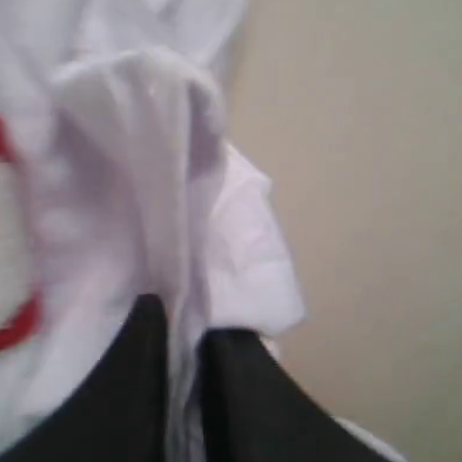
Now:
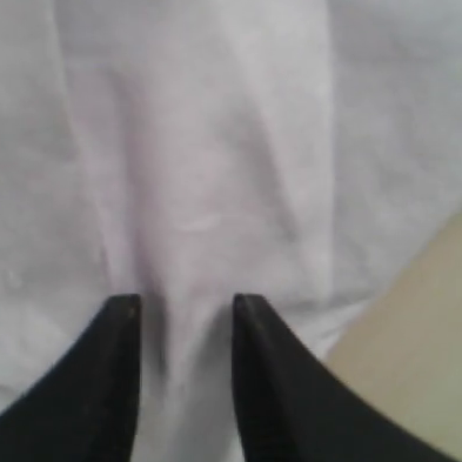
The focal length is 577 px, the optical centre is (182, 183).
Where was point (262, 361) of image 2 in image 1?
on the gripper
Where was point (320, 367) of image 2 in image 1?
on the gripper
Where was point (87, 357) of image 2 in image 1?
on the gripper
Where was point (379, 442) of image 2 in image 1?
on the gripper
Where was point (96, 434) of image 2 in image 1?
on the gripper
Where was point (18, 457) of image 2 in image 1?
on the gripper
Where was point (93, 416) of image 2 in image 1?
on the gripper
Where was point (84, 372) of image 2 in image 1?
on the gripper
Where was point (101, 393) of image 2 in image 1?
on the gripper
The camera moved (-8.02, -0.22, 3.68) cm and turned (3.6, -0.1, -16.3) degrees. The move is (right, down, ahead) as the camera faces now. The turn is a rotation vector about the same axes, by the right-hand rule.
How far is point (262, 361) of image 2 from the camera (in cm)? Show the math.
Same point in image 1: it moves with the camera, so can't triangulate
Depth ≈ 9.0 cm
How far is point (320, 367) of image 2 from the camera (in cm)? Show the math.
Same point in image 1: it moves with the camera, so can't triangulate
Depth ≈ 8.8 cm
